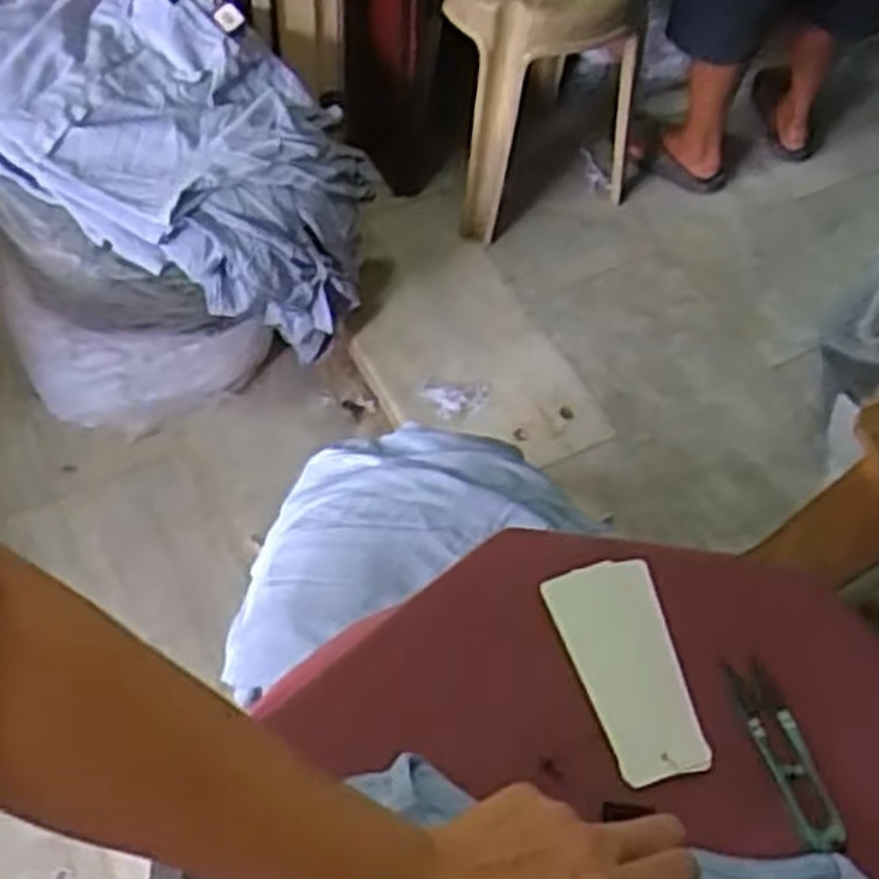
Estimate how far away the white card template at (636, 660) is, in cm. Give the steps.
Edges: (590, 564), (665, 780)
True span ≈ 12.2 cm
Apparent span = √((665 - 590)² + (780 - 564)²) = 229 px
Focal length ≈ 1040 px
Depth = focal length · true span / apparent span = 1040 · 12.2 / 229 = 55.4 cm
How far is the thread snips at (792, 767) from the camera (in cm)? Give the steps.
Edges: (747, 664), (840, 852)
True span ≈ 10.7 cm
Apparent span = √((840 - 747)² + (852 - 664)²) = 210 px
Depth = focal length · true span / apparent span = 1040 · 10.7 / 210 = 53.0 cm
